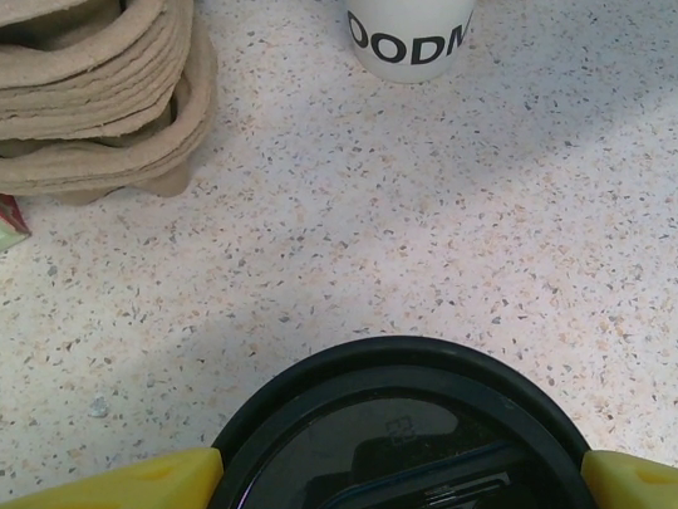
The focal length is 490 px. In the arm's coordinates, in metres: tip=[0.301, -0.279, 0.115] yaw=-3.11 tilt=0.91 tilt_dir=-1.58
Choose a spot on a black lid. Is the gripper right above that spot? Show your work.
Black lid: at (394, 473)
Spot straight below the gripper: (400, 475)
Offset right in the image ≈ -0.002 m
Offset up in the image ≈ 0.000 m
Image right, in the arm's axes = (cos(yaw), sin(yaw)) = (cos(-3.11), sin(-3.11)) = (-1.000, -0.032)
Image up, in the arm's axes = (-sin(yaw), cos(yaw)) = (0.032, -1.000)
Move = offset right · image right + offset up · image up = -0.002 · (-1.000, -0.032) + 0.000 · (0.032, -1.000) = (0.002, 0.000) m
Goal = tip + move = (0.301, -0.279) + (0.002, 0.000) = (0.303, -0.279) m
Length of the move = √(0.002² + 0.000²) = 0.002 m
Lined up (within 0.02 m)? 0.002 < 0.02, so yes
